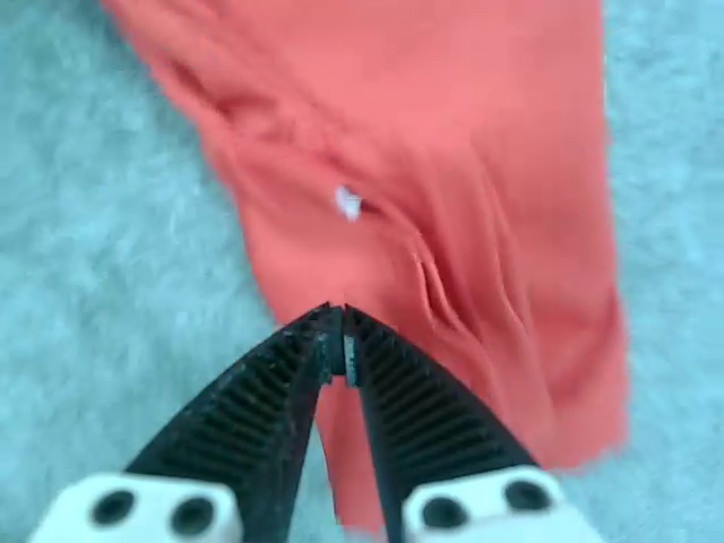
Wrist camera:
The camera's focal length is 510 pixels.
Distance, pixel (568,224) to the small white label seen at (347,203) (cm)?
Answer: 7.6cm.
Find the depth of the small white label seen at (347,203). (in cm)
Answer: 16.2cm.
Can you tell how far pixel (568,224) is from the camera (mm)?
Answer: 175mm.
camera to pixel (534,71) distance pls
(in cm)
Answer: 15.9cm.
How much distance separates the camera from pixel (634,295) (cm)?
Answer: 20.8cm.
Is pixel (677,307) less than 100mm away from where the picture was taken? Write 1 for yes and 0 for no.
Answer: 0
